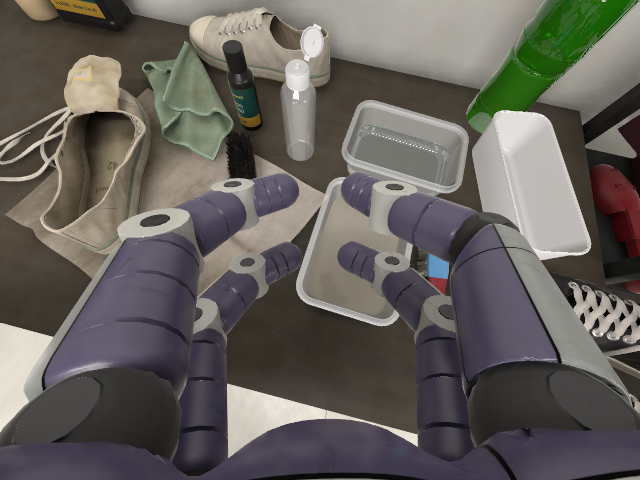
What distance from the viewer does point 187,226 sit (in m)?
0.111

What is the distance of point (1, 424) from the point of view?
0.888 meters

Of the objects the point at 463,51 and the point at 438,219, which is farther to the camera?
the point at 463,51

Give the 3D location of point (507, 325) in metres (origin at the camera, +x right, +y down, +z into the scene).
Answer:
(0.047, 0.021, 0.063)

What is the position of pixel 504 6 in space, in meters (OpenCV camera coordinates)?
(0.280, -0.354, 0.383)

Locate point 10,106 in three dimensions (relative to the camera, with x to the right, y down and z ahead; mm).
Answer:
(-530, -229, 434)

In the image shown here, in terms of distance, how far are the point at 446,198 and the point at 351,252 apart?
0.952ft

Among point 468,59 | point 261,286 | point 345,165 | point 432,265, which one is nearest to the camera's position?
point 261,286

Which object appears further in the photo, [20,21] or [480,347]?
[20,21]

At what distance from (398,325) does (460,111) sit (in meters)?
0.416

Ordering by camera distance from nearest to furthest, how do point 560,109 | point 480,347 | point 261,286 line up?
1. point 480,347
2. point 261,286
3. point 560,109

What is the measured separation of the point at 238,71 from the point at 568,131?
592mm

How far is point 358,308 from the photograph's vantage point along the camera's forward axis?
32.4cm

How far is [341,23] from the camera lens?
45.5cm

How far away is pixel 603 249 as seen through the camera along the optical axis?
0.429 meters

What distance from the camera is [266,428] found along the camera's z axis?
0.921 m

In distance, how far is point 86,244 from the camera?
1.030 feet

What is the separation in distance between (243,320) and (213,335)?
21.5cm

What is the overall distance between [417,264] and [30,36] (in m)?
0.835

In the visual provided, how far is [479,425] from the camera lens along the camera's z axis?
0.054 m

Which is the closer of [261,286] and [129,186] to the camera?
[261,286]

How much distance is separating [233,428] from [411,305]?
3.486ft

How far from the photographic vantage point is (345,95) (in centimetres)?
47.9
